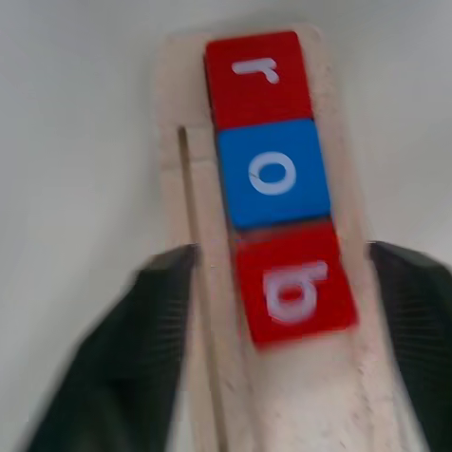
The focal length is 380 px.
If this image were displayed normally, would the long narrow pale-wood tray seen at x=316, y=394 show up on the left or right half?
[A] left
[B] right
Answer: [B] right
If the robot kept only the right half of the image, would the long narrow pale-wood tray seen at x=316, y=394 still be visible?
[A] no
[B] yes
Answer: [B] yes
